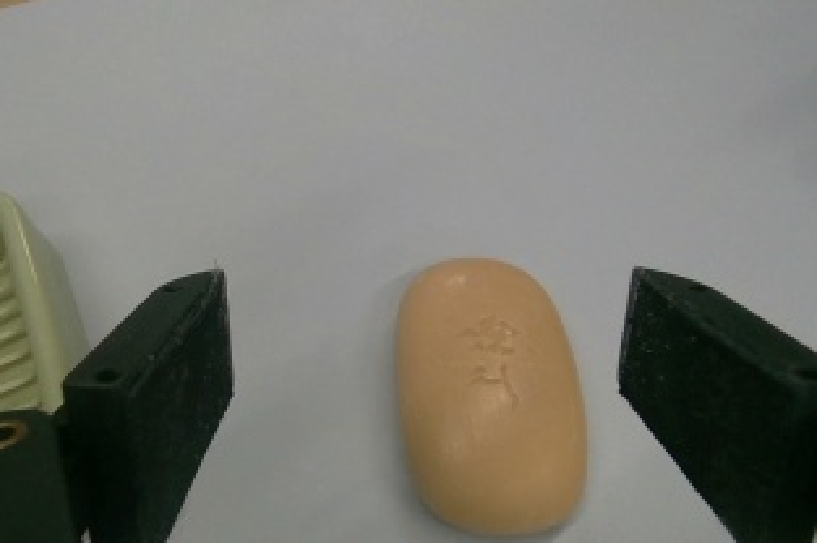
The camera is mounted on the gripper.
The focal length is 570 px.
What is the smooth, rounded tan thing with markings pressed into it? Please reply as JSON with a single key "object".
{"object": "bar of soap"}
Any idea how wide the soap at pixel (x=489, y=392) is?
0.056 meters
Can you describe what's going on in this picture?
A rounded, orange-tan bar of soap with characters pressed into its top lies on a plain pale surface. Two dark gripper jaws reach in from the lower left and right, one on either side of it. Part of a pale green ridged item shows at the left edge.
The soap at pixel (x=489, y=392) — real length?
0.089 meters
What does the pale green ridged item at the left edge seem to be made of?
Probably plastic
